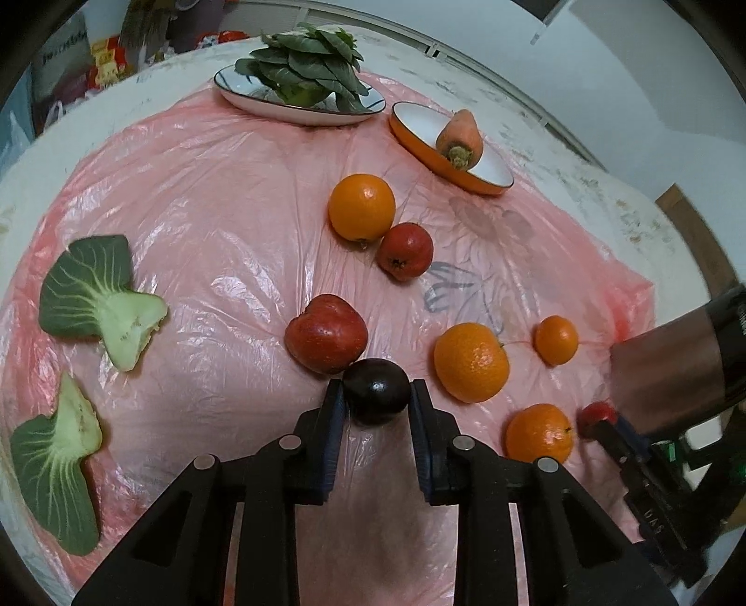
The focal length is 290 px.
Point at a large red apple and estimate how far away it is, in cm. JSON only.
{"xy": [325, 333], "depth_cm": 11.0}
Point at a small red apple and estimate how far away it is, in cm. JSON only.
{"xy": [404, 251], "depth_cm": 15.4}
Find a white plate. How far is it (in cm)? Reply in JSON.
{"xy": [261, 100], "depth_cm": 17.5}
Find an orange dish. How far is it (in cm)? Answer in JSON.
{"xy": [424, 151], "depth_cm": 24.2}
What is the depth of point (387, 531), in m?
0.099
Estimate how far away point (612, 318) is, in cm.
30.3
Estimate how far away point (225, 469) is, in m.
0.065
